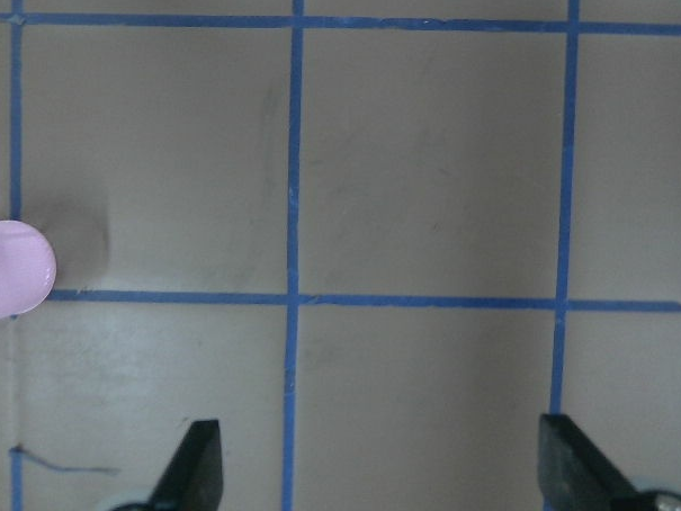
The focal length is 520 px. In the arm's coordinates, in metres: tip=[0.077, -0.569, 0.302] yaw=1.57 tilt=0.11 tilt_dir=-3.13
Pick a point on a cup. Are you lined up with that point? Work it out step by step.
Cup: at (8, 269)
Going straight down, the gripper lands at: (353, 306)
Error right in the image ≈ -0.260 m
Error up in the image ≈ 0.042 m
Image right, in the arm's axes = (cos(yaw), sin(yaw)) = (cos(1.57), sin(1.57)) = (0.001, 1.000)
Image up, in the arm's axes = (-sin(yaw), cos(yaw)) = (-1.000, 0.001)
Move = error right × image right + error up × image up = -0.260 × (0.001, 1.000) + 0.042 × (-1.000, 0.001) = (-0.042, -0.260) m
Goal = tip + move = (0.077, -0.569) + (-0.042, -0.260) = (0.035, -0.829) m
Length of the move = √((-0.042)² + (-0.260)²) = 0.263 m
Lined up (within 0.02 m)? 0.263 ≥ 0.02, so no
